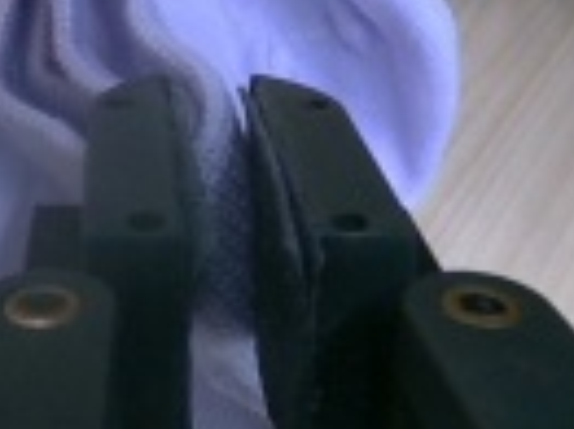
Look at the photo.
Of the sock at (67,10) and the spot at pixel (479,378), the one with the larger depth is the sock at (67,10).
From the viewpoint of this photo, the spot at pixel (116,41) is 4.7 inches away.
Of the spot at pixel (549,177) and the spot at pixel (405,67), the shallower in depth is the spot at pixel (405,67).
